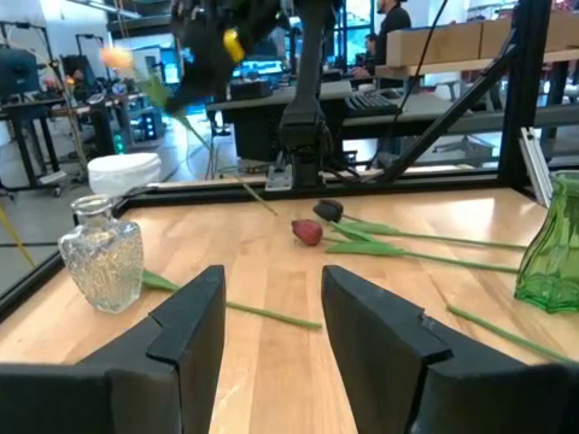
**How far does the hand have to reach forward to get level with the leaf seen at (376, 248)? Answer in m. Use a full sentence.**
The approach-axis offset between the TCP and the leaf seen at (376, 248) is 0.379 metres.

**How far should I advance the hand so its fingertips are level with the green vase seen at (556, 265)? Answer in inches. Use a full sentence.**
The forward distance from the fingertips along the gripper's axis to the green vase seen at (556, 265) is 9.2 inches.

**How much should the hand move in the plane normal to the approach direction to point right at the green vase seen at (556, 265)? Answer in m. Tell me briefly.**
You'd move 0.287 metres right and 0.110 metres down.

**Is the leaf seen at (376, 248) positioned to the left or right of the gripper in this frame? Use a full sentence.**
The leaf seen at (376, 248) is positioned to the gripper's right.

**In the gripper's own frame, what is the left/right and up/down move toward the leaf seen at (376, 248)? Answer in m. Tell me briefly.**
You'd move 0.167 metres right and 0.157 metres down.

